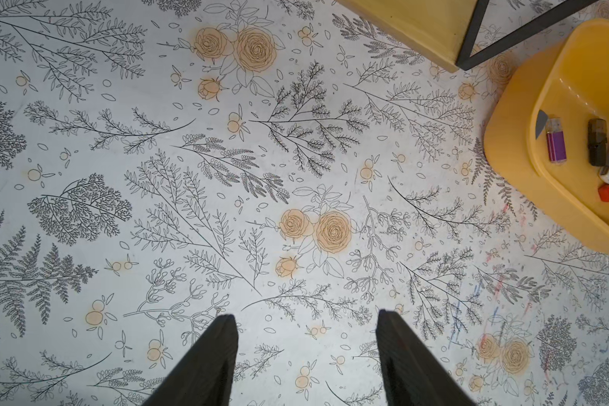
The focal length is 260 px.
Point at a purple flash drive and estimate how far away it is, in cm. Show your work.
Position in the image: (554, 130)
Edges: (552, 118), (558, 163)
Size in pixels = sqrt((558 - 552)**2 + (163 - 118)**2) = 45 px
Real size ~ 4.9 cm
Depth = focal length * real size / size in pixels = 260 * 4.9 / 45 = 28.3 cm
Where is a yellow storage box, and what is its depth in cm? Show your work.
Position in the image: (595, 77)
Edges: (576, 28), (576, 237)
Size in pixels = 237 - 28 = 209 px
Real size ~ 20.9 cm
Depth = focal length * real size / size in pixels = 260 * 20.9 / 209 = 26.0 cm
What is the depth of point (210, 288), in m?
0.235
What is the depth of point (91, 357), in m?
0.217
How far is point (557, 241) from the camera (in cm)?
31.2
